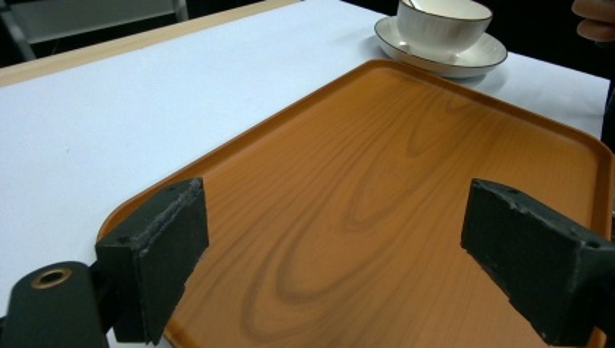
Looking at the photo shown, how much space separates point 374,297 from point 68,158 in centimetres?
25.0

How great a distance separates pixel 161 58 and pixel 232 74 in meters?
0.094

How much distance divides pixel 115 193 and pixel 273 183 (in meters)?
0.113

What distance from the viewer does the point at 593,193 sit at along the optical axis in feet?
0.850

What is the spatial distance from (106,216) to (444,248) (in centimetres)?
22.7

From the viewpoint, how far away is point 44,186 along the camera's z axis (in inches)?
8.79

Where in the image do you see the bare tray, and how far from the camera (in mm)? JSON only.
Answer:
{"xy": [377, 180], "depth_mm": 251}

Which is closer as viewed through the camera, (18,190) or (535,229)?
(535,229)

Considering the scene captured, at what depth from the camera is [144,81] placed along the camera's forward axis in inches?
13.23

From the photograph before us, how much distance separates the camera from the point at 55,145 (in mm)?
254

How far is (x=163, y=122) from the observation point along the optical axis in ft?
0.945

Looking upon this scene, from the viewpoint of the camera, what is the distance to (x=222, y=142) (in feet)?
0.897

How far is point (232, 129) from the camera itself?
28.8 cm

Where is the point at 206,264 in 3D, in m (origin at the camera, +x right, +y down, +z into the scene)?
(-0.059, 0.055, 0.187)

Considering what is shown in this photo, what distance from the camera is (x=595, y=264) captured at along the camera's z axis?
0.061 metres

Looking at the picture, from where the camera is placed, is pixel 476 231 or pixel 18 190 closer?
pixel 476 231

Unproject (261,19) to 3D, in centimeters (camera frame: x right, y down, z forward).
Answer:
(-7.0, -24.5, 49.8)

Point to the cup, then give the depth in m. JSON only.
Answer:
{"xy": [443, 25], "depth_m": 0.363}

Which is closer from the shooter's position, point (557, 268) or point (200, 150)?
point (557, 268)
